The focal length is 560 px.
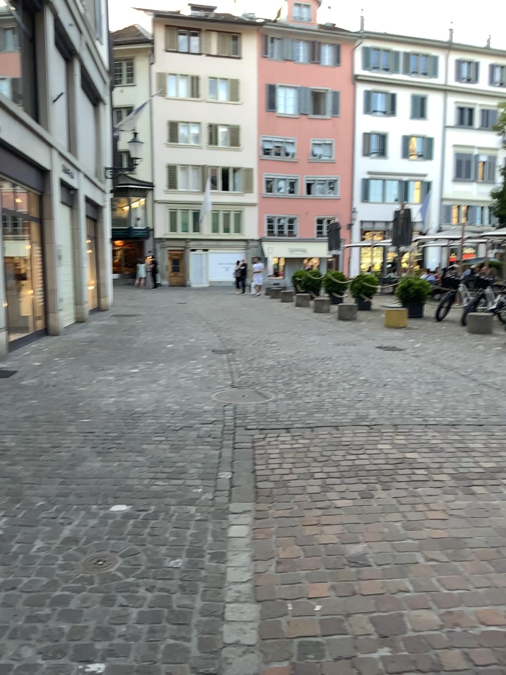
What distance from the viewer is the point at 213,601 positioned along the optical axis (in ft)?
7.40

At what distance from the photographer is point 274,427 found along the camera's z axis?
474 centimetres

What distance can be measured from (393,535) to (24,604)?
5.50 feet

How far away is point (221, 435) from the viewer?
179 inches

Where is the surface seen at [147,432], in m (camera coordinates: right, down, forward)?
(-0.85, 0.83, 4.56)

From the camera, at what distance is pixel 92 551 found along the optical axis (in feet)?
8.61

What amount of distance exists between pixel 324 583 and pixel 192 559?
621mm

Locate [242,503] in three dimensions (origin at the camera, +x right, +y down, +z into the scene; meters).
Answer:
(-0.05, 0.99, 3.20)

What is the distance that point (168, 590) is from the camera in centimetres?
232

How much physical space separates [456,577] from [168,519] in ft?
4.75

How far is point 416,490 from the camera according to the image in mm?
3264

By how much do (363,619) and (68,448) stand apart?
2.66 m

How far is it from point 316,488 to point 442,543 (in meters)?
0.91

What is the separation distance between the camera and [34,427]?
458 cm

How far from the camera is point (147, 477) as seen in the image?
358 cm

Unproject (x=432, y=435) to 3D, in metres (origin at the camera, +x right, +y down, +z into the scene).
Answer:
(1.40, 0.81, 4.34)

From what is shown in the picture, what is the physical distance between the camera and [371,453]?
156 inches
